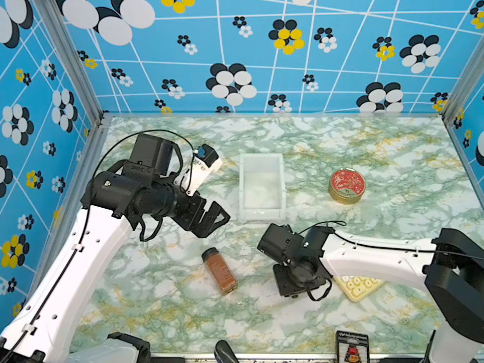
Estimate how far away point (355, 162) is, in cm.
110.6
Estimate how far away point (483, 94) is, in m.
1.085
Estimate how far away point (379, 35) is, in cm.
104.7
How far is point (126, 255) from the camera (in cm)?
92.5
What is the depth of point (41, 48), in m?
0.956
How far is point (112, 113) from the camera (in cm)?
126.8
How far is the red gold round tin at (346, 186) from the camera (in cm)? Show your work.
Physical size ≈ 9.9 cm
Opposite edges: (332, 173), (359, 200)
Size in the image = sqrt((359 - 332)^2 + (200 - 173)^2) = 38 px
Focal length ≈ 370 px
Distance = focal length * physical size / size in the image = 370 * 9.9 / 38 = 96.4 cm
